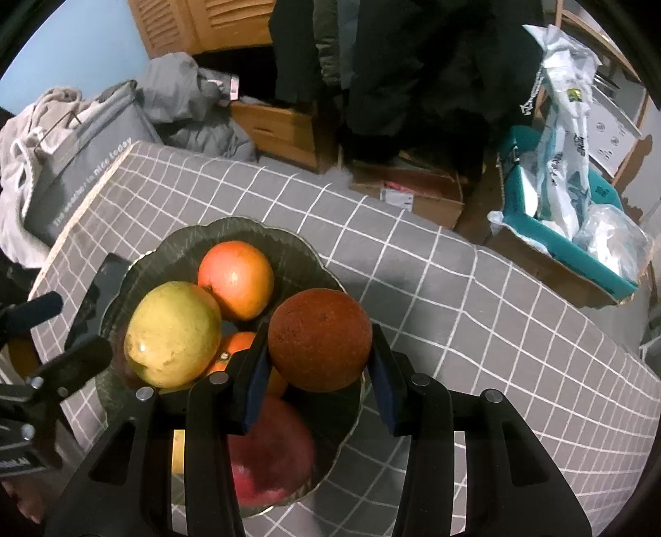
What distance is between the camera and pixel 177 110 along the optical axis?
1.665ft

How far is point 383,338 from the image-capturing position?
9.9 cm

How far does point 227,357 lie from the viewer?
0.145m

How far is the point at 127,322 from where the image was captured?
0.194m

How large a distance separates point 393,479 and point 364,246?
7.61 inches

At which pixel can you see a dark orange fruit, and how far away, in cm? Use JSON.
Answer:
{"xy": [320, 339], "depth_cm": 8.9}

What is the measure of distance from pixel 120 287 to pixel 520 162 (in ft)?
1.802

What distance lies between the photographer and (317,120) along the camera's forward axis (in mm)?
594

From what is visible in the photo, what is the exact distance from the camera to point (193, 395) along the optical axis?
2.56 inches

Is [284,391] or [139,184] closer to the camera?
[284,391]

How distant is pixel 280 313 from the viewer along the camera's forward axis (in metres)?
0.101

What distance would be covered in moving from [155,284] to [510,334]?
337mm

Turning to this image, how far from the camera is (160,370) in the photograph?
0.364 ft

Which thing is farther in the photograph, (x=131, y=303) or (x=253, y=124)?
(x=253, y=124)

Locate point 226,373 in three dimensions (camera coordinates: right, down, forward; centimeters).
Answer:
(-3.3, 3.7, 8.0)

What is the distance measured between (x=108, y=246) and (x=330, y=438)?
1.215ft

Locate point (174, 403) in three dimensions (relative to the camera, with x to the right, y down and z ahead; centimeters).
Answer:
(-4.8, 4.5, 6.5)

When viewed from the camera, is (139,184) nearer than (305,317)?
No
